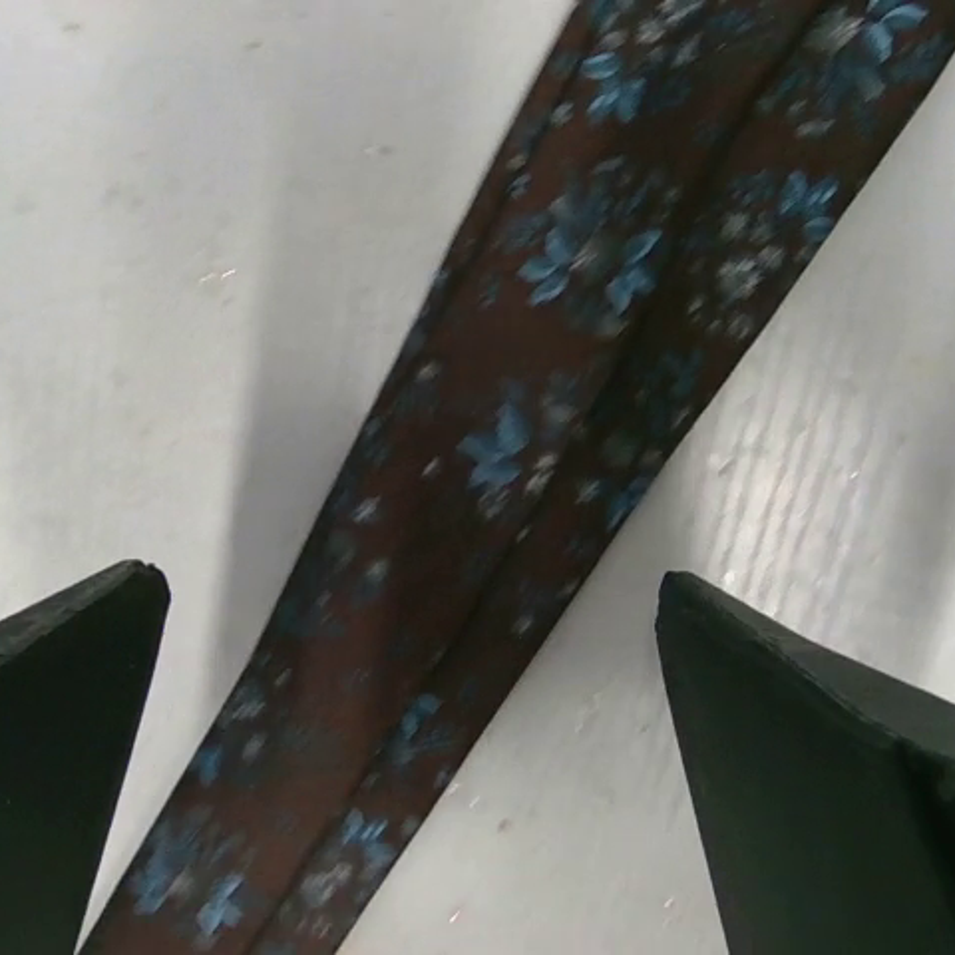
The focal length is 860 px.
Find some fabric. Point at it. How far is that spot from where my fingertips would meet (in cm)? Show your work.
Where the fingertips would meet: at (405, 586), depth ≈ 14.9 cm
Fabric: at (717, 110), depth ≈ 15.4 cm
Ahead = object depth - fingertip depth = 15.4 - 14.9 = 0.5 cm
Right of the fingertips ≈ 5.6 cm
Down from the fingertips ≈ -8.5 cm
Straight-line distance = √(ahead² + right² + down²) = √(0.5² + 5.6² + (-8.5)²) = 10.2 cm
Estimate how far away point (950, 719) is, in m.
0.083
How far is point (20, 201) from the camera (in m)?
0.180
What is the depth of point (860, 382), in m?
0.164
